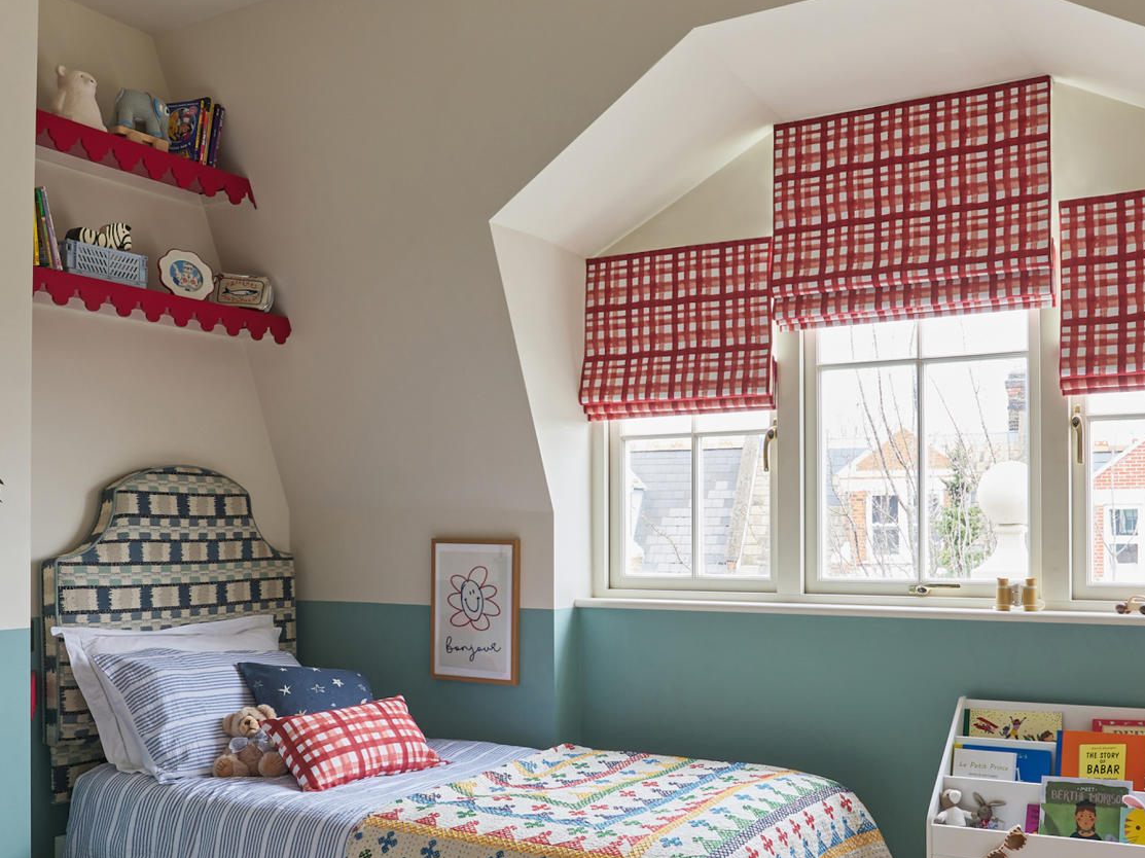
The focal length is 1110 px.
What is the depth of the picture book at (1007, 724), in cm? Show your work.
Edge pixels: (965, 722), (1061, 727)
Actual size ≈ 26.0 cm
Size in pixels = √((1061 - 965)² + (727 - 722)²) = 96 px
Distance from the camera = focal length × actual size / size in pixels = 1110 × 26.0 / 96 = 300.6 cm
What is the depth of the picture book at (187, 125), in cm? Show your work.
Edge pixels: (194, 99), (195, 162)
Actual size ≈ 19.2 cm
Size in pixels = √((195 - 194)² + (162 - 99)²) = 63 px
Distance from the camera = focal length × actual size / size in pixels = 1110 × 19.2 / 63 = 338.3 cm
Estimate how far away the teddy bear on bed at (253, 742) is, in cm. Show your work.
Edge pixels: (212, 769), (287, 769)
Actual size ≈ 21.3 cm
Size in pixels = 287 - 212 = 75 px
Distance from the camera = focal length × actual size / size in pixels = 1110 × 21.3 / 75 = 315.2 cm
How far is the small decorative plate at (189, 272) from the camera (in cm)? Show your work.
Edge pixels: (159, 275), (213, 275)
Actual size ≈ 16.6 cm
Size in pixels = 213 - 159 = 54 px
Distance from the camera = focal length × actual size / size in pixels = 1110 × 16.6 / 54 = 341.2 cm
